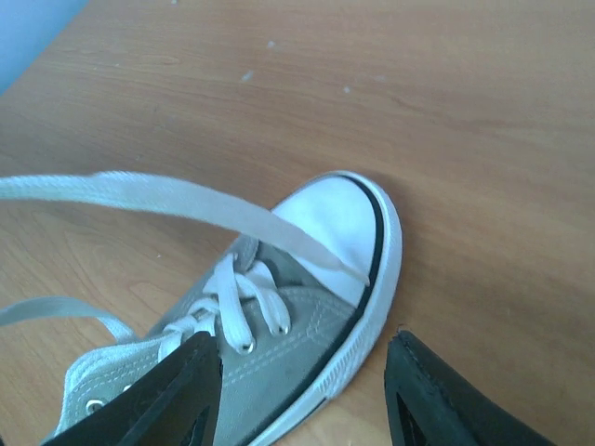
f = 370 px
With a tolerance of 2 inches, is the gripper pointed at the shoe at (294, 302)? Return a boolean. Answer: True
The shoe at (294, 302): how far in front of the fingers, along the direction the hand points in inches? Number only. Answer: 2.1
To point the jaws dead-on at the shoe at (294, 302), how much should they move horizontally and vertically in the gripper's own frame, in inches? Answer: 0.1 left, 1.0 down
